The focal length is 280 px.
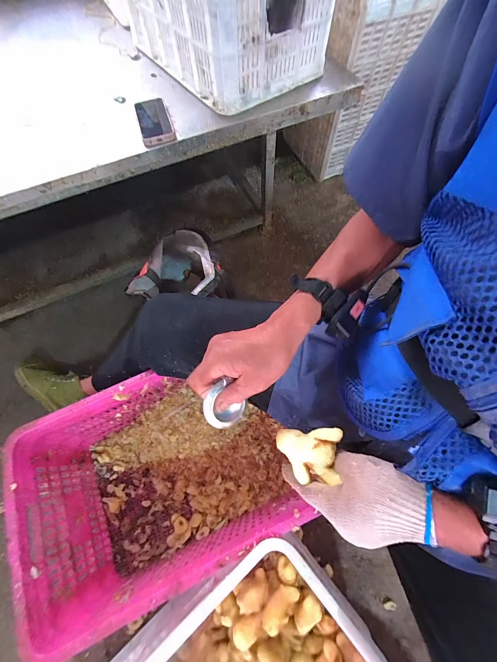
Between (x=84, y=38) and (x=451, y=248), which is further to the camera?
(x=84, y=38)

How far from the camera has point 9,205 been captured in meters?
0.60

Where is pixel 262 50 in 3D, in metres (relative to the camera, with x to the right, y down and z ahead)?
(0.029, -0.610, 0.601)

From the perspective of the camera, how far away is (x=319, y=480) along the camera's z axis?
1.112 ft

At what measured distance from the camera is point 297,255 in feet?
3.14

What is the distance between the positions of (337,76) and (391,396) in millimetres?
866

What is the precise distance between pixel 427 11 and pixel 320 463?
1149mm

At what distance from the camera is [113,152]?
74.3cm

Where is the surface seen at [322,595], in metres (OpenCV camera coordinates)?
(0.108, 0.384, 0.400)

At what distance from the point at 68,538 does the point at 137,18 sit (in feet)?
4.02

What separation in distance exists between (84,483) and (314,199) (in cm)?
113.5

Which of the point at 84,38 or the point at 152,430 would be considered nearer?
the point at 152,430

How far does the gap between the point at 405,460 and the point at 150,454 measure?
0.61 meters

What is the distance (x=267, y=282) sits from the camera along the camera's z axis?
91.2cm

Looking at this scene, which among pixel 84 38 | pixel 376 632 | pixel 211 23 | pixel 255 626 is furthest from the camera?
pixel 84 38

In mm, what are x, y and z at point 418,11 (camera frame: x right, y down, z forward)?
(444, -839, 724)

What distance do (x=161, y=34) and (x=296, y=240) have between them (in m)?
0.63

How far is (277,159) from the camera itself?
1.06m

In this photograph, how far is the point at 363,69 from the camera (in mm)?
773

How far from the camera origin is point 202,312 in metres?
0.48

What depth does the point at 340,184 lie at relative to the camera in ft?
3.44

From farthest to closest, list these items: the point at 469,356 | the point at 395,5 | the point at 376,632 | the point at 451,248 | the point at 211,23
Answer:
the point at 395,5
the point at 376,632
the point at 211,23
the point at 451,248
the point at 469,356

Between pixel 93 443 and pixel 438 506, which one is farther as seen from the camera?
pixel 93 443
